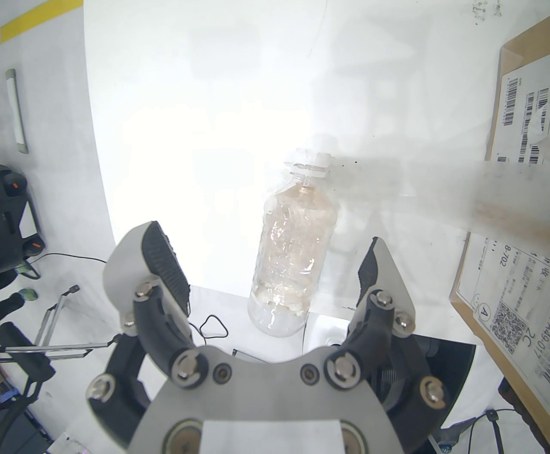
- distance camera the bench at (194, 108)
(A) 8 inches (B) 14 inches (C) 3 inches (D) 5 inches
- A
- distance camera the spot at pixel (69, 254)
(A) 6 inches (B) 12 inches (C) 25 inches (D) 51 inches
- D
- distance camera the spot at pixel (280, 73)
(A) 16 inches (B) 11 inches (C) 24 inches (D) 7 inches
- D
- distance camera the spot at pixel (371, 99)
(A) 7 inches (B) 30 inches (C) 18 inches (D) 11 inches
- A
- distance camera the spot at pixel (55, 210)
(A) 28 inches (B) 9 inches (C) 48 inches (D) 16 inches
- C
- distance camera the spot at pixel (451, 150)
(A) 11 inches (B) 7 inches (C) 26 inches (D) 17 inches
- B
